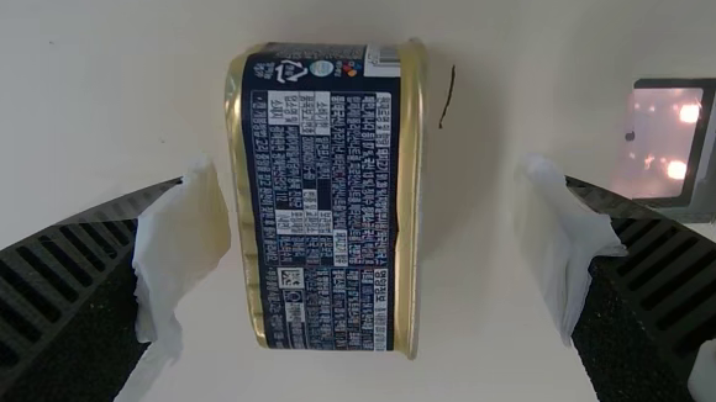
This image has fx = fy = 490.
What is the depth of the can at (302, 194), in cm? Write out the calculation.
Physical size ≈ 4.7 cm
Edge pixels: (236, 192), (419, 199)
Apparent size = √((419 − 236)² + (199 − 192)²) = 183 px
Distance from the camera = focal length × physical size / apparent size = 490 × 4.7 / 183 = 12.6 cm
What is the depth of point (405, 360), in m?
0.22
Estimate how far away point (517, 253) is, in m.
0.20
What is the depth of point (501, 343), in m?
0.22
